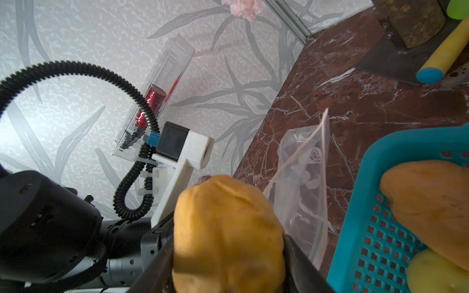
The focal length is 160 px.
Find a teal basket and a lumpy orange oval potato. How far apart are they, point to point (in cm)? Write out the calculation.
Teal basket: at (378, 246), depth ≈ 16.7 cm
Lumpy orange oval potato: at (228, 229), depth ≈ 7.5 cm
Gap across the image ≈ 16.3 cm
Depth gap = 16.7 − 7.5 = 9.2 cm
Distance = √(gap across the image² + depth gap²) = √(16.3² + 9.2²) = 18.7 cm
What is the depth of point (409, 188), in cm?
14.1
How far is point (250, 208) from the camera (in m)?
0.080
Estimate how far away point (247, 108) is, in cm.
65.5
